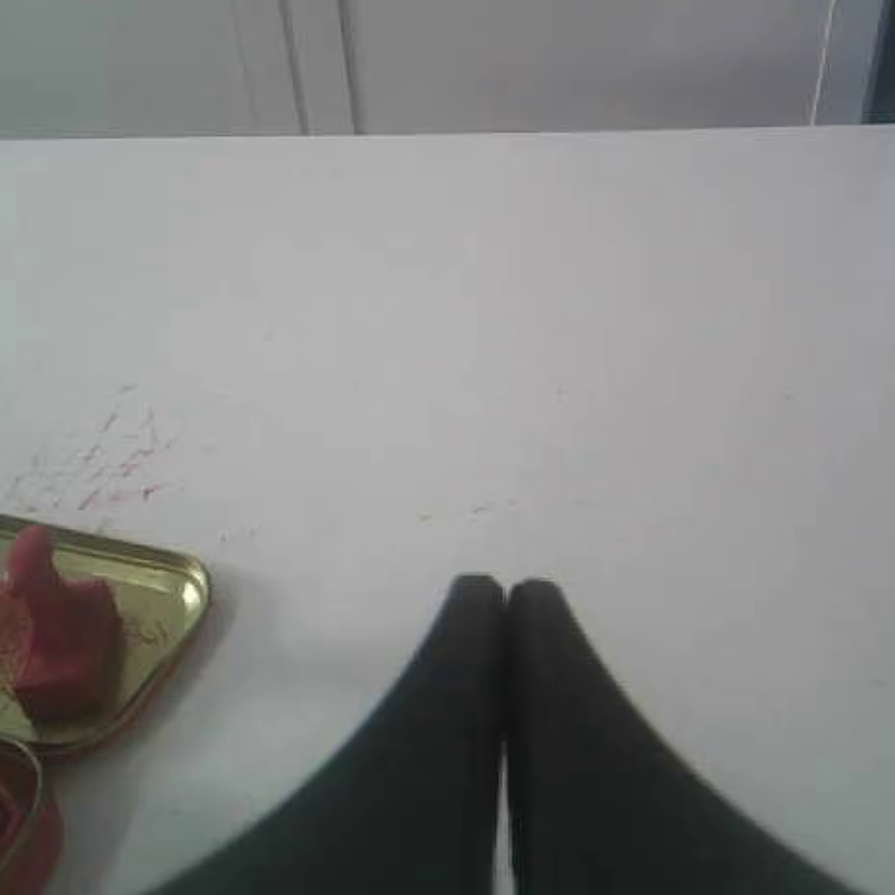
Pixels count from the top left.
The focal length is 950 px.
the ink tin near column 25, row 786 horizontal side vs hand - left
sideways alignment to the tin lid near column 149, row 578 - left by 12.9 centimeters
end effector approach distance the tin lid near column 149, row 578 - 20.2 centimeters
vertical error from the gripper axis to the ink tin near column 25, row 786, wrist view - down by 12.8 centimeters
